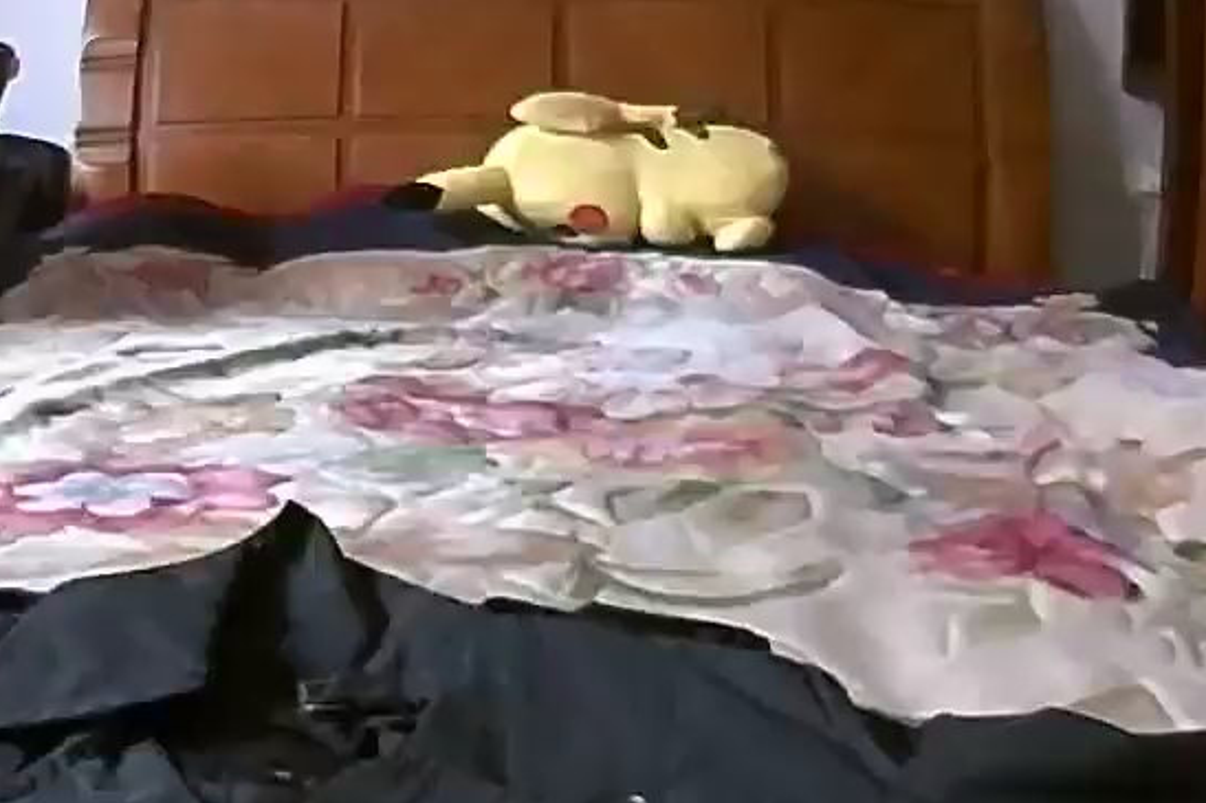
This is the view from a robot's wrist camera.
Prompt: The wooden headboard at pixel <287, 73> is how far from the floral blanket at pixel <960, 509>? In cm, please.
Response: 140.7

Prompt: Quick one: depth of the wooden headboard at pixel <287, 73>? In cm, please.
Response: 186.2

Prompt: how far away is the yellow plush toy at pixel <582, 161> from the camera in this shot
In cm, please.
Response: 163.5

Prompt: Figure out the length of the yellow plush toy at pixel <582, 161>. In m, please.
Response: 0.369

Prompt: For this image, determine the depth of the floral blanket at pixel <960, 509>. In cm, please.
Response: 73.0

